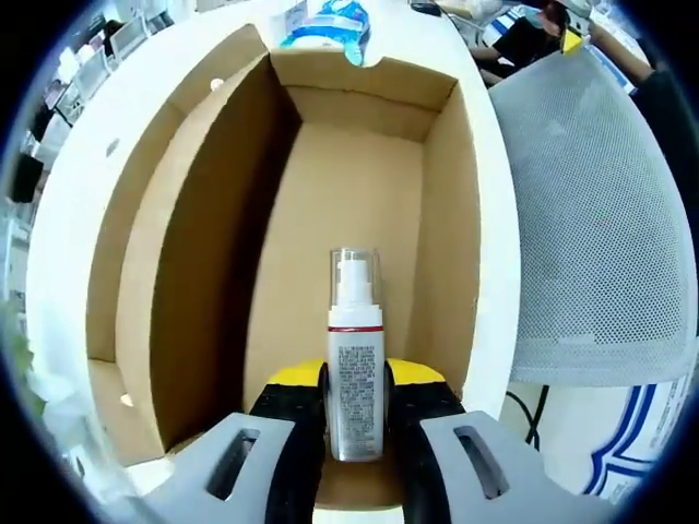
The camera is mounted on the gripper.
Question: Guess how far point column 367, row 135 is from the lens. Answer in inches.
Answer: around 8.1 inches

Question: Work out how far the smooth white pump bottle located at column 355, row 366 is from the camera's viewpoint. Answer in inches.
Answer: around 4.0 inches

Question: Need depth of the shoe box located at column 360, row 207 from the camera. Answer in inches.
Answer: around 7.5 inches

